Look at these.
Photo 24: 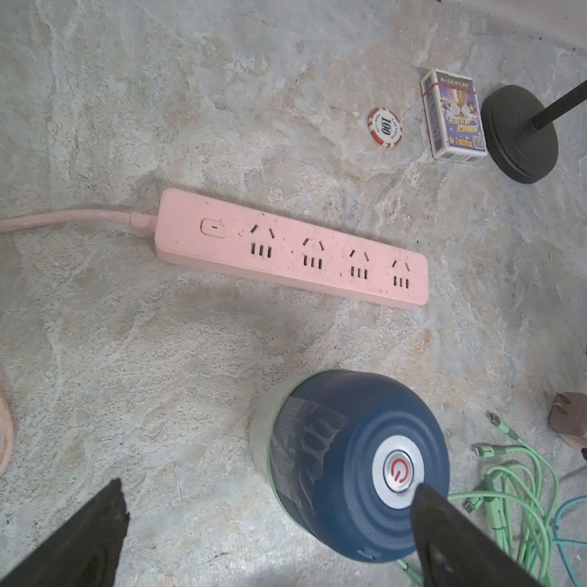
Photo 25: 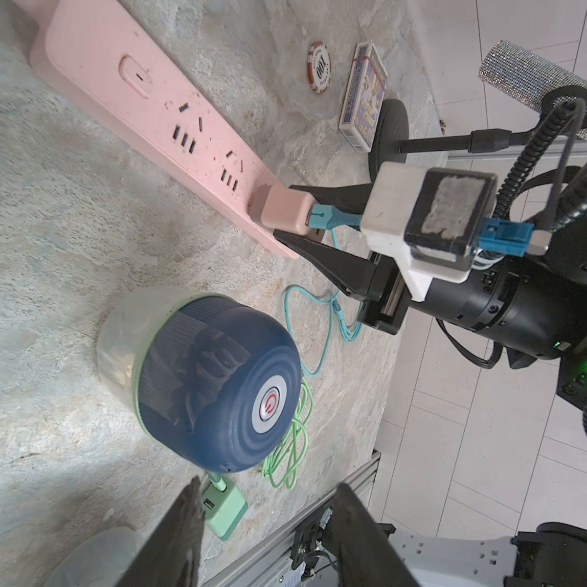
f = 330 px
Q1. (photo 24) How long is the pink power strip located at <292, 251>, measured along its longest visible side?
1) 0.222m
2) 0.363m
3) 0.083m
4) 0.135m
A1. 1

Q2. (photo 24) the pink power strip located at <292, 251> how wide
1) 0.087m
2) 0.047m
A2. 2

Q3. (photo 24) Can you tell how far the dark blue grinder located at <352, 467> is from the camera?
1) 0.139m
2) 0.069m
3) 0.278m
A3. 1

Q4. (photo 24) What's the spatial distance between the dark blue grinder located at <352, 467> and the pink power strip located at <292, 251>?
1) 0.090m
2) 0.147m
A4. 2

